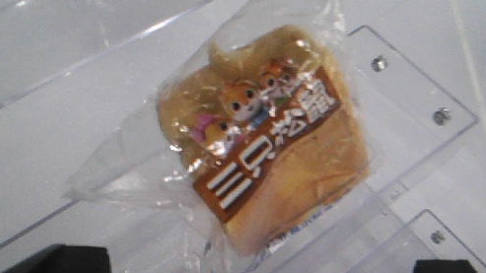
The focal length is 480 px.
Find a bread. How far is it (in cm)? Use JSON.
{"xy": [261, 125], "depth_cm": 17.7}
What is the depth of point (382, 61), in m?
0.414
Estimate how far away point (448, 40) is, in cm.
42.6
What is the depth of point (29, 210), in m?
0.342
